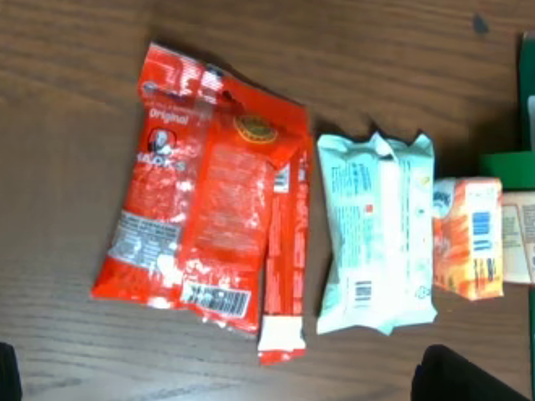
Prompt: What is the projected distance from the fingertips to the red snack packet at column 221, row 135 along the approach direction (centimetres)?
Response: 23.3 centimetres ahead.

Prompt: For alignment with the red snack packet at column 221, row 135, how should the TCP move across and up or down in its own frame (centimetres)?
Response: Move 0.5 centimetres right and 4.1 centimetres down.

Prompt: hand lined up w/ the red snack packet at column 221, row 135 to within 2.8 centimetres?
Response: nope

